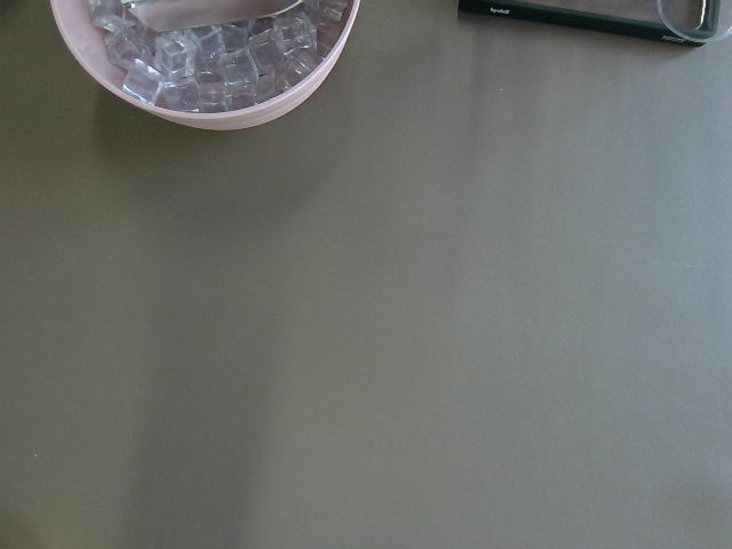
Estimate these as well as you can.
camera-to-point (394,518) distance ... 394 millimeters
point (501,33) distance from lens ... 439 millimeters
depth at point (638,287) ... 420 millimeters
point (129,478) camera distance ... 390 millimeters
